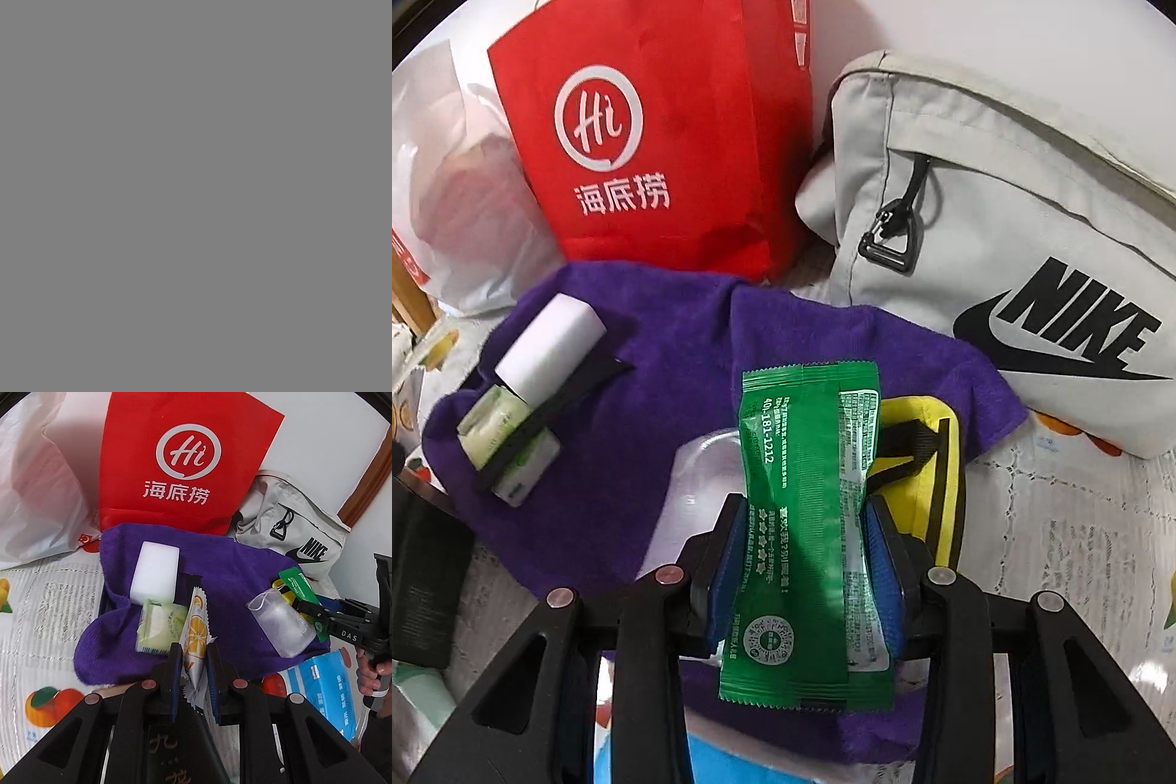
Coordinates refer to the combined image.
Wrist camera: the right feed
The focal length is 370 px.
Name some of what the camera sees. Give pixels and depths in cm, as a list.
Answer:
- green sachet [807, 531]: 10.7 cm
- grey Nike bag [1039, 241]: 13.7 cm
- yellow pouch [937, 482]: 13.3 cm

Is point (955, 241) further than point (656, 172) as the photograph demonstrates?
No

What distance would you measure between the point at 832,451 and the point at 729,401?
103 mm

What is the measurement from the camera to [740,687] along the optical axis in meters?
0.09

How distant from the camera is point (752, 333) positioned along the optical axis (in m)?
0.21

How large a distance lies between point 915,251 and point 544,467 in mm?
245

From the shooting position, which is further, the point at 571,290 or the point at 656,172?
the point at 571,290

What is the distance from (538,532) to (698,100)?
0.26 metres

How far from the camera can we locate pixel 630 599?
6.6 cm

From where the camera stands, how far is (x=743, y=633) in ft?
0.31

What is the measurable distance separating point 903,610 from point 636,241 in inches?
11.58

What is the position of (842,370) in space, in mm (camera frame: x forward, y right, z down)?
(141, 22, -8)

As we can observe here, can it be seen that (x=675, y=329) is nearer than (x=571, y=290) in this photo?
Yes

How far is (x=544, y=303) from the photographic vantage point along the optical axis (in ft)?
0.86

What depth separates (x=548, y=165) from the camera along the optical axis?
0.711ft

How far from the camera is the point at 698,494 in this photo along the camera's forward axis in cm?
16.2

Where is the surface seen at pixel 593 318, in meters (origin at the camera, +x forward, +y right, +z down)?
(0.235, -0.136, -0.053)

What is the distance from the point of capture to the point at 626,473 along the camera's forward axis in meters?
0.19
